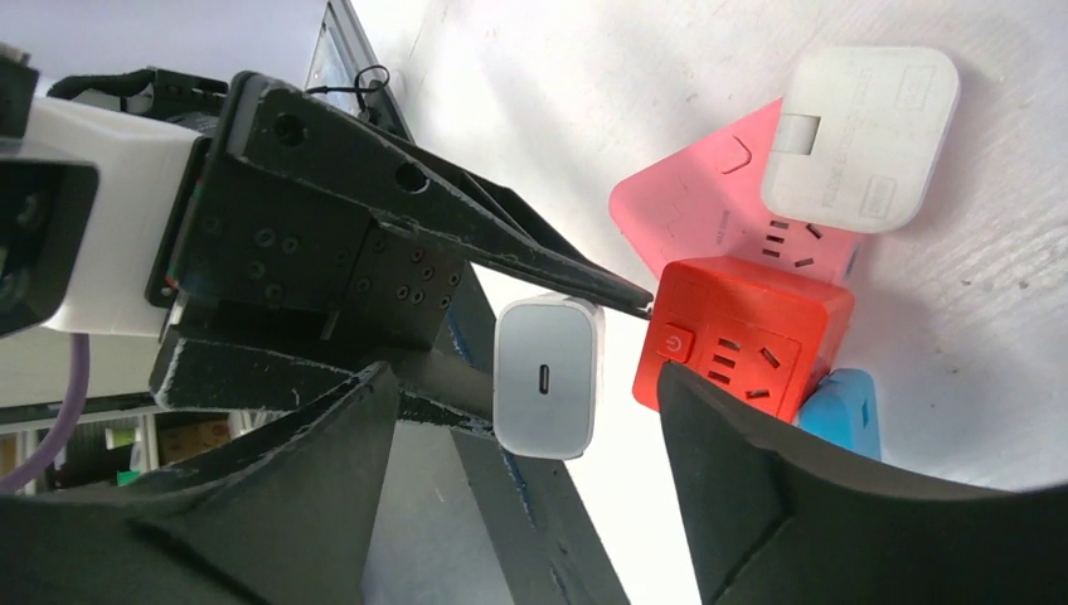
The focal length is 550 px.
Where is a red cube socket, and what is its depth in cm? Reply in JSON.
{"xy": [751, 322], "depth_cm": 18.6}
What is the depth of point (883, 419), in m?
0.234
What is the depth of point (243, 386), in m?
0.153
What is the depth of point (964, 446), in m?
0.212
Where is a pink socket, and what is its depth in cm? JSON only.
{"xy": [688, 211], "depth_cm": 25.7}
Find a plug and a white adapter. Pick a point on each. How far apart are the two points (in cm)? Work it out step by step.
Plug: at (839, 415), depth ~ 17.8 cm
White adapter: at (869, 101), depth ~ 19.4 cm
Gap across the image ~ 11.2 cm
Depth gap = 19.4 - 17.8 = 1.6 cm
Total distance = sqrt(gap across the image**2 + depth gap**2) = sqrt(11.2**2 + 1.6**2) = 11.3 cm
